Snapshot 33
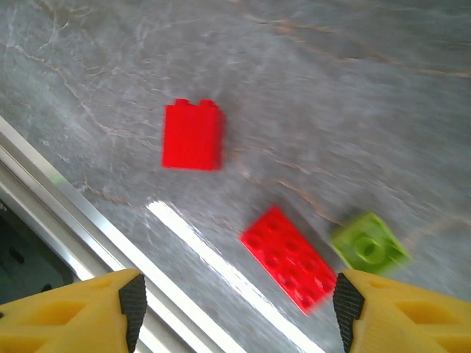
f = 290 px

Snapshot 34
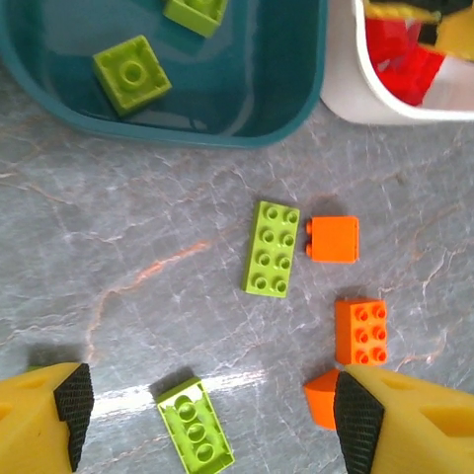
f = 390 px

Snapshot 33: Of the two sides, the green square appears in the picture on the right.
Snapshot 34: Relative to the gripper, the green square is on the left.
